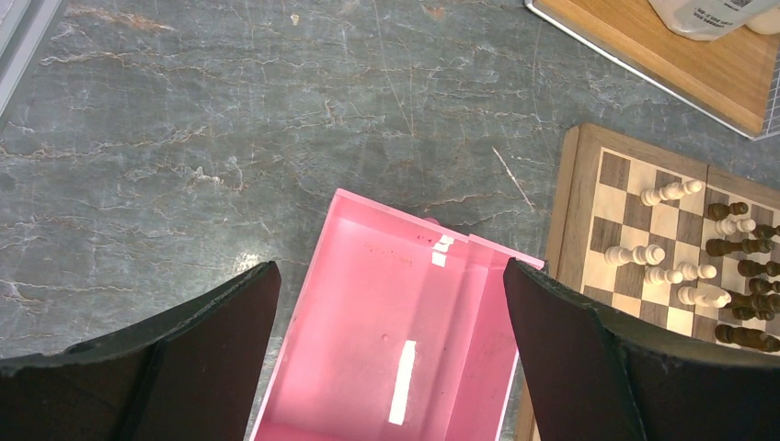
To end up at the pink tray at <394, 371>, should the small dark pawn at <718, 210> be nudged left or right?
left

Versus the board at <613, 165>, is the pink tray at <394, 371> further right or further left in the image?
left

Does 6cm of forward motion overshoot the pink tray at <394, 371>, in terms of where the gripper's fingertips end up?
yes

